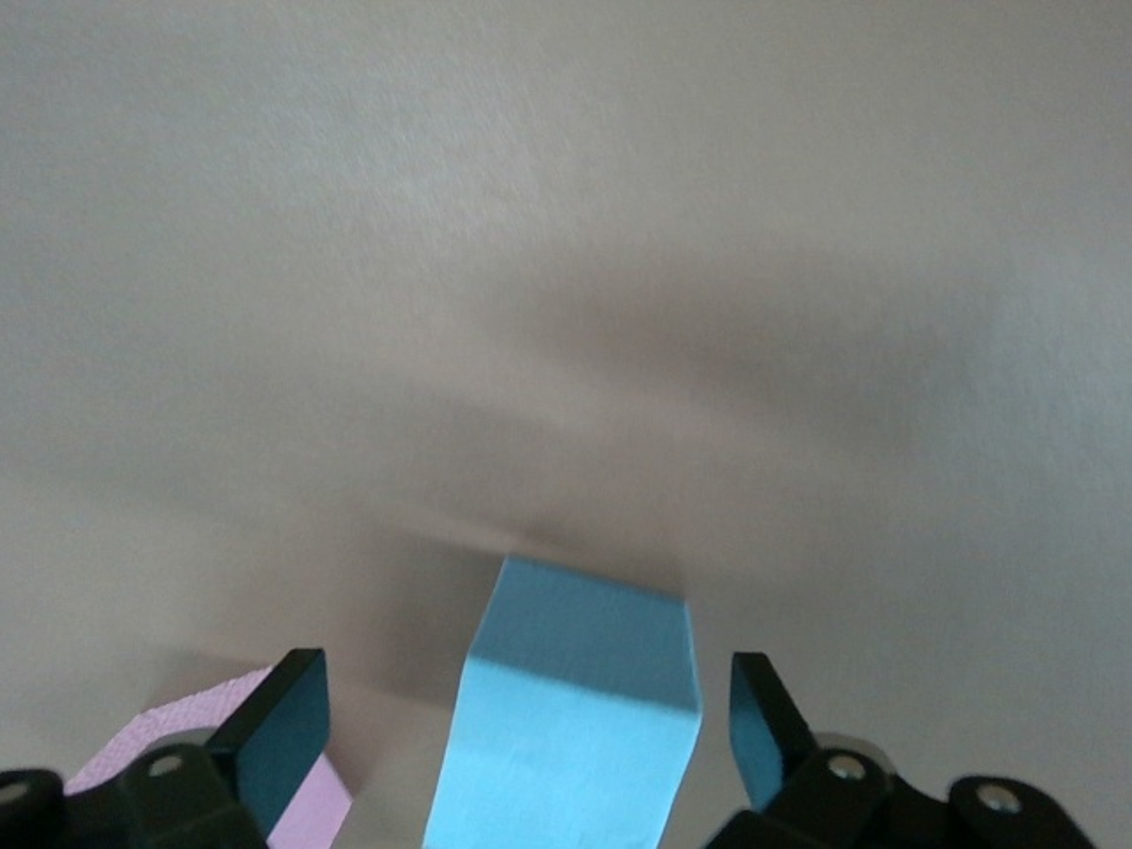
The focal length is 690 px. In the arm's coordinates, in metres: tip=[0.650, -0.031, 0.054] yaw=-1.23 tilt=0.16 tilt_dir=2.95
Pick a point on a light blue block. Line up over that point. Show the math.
Light blue block: at (575, 724)
Going straight down, the gripper lands at: (528, 691)
Gap right in the picture: about 0.011 m
Gap up in the picture: about -0.007 m
Picture right, in the arm's axes = (cos(yaw), sin(yaw)) = (cos(-1.23), sin(-1.23)) = (0.334, -0.942)
Picture up, in the arm's axes = (-sin(yaw), cos(yaw)) = (0.942, 0.334)
Move = gap right * picture right + gap up * picture up = 0.011 * (0.334, -0.942) + (-0.007) * (0.942, 0.334) = (-0.003, -0.013) m
New position = tip + move = (0.650, -0.031) + (-0.003, -0.013) = (0.647, -0.044) m
Distance to move = sqrt((-0.003)^2 + (-0.013)^2) = 0.013 m
Already lined up (within 0.02 m)? 0.013 < 0.02, so yes
